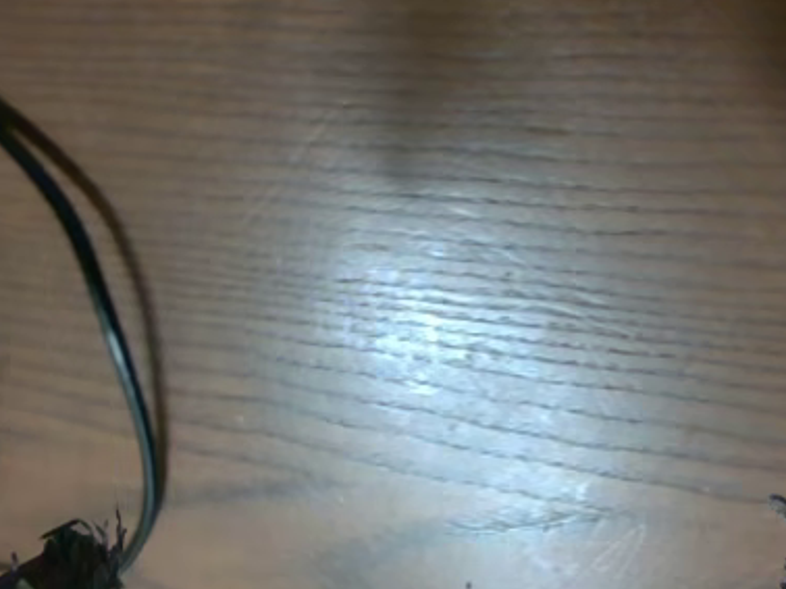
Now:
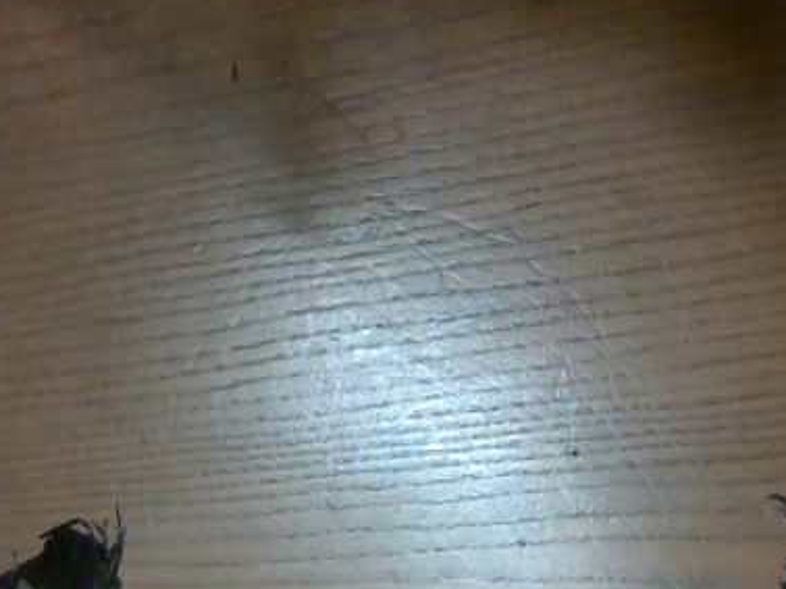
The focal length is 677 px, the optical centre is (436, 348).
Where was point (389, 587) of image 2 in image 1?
[693, 498]
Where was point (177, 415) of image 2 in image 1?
[559, 254]
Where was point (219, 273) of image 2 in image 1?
[687, 98]
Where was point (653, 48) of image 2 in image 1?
out of view
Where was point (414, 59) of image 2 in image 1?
out of view
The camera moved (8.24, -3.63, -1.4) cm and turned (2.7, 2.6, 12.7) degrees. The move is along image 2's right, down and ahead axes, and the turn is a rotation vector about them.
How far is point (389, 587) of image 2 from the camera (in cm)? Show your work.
Same point in image 1: (693, 498)
Lens distortion: small
With the camera's turn undone = (693, 498) rotated by (-2.7, -2.6, -12.7) degrees = (691, 472)
Parallax in x = 691 - 389 = 302 px
Pixels from centre = 691 - 436 = 255 px
Depth = (focal length * move right - pixels from centre * move ahead) / parallax = (677 * 8.24 - 255 * (-1.4)) / 302 = (5578.48 - (-357)) / 302 = 5935.48 / 302 = 19.7 cm
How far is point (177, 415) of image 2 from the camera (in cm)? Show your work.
Same point in image 1: (559, 254)
Lens distortion: small
With the camera's turn undone = (559, 254) rotated by (-2.7, -2.6, -12.7) degrees = (507, 266)
Parallax in x = 507 - 177 = 330 px
Pixels from centre = 507 - 436 = 71 px
Depth = (focal length * move right - pixels from centre * move ahead) / parallax = (677 * 8.24 - 71 * (-1.4)) / 330 = (5578.48 - (-99.4)) / 330 = 5677.88 / 330 = 17.2 cm
